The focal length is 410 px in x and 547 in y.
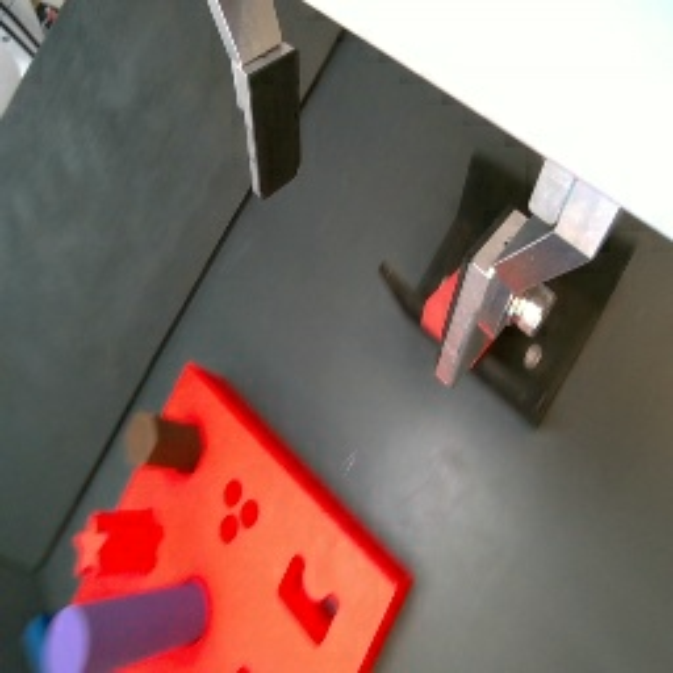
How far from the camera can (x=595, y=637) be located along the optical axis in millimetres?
252

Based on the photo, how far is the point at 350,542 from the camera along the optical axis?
0.908 ft

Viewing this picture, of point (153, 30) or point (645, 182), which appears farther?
point (153, 30)

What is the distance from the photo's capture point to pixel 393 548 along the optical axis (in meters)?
0.313

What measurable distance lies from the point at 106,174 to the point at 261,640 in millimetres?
353

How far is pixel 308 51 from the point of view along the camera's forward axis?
43.2 cm

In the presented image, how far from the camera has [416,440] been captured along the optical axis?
1.059 feet

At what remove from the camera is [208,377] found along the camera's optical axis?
0.379 m

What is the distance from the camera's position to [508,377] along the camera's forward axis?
24.7 cm

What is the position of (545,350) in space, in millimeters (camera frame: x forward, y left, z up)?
(291, -154, -6)

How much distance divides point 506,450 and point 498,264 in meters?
0.228

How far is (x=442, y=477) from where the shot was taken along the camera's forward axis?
309 millimetres

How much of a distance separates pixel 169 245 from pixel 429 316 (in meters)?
0.296

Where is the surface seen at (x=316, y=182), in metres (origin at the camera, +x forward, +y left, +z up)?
(0.418, 0.012, 0.119)

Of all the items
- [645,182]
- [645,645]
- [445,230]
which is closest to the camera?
[645,182]

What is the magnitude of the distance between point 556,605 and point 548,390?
105mm

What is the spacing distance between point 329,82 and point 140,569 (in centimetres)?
39.3

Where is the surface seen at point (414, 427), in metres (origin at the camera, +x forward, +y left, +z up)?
(0.326, -0.068, -0.052)

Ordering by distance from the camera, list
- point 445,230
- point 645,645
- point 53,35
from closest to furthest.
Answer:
point 645,645
point 445,230
point 53,35

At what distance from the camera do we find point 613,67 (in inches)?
2.34

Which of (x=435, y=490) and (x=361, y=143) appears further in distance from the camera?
(x=361, y=143)

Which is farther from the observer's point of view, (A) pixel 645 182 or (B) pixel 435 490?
(B) pixel 435 490

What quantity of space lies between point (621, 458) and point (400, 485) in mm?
148
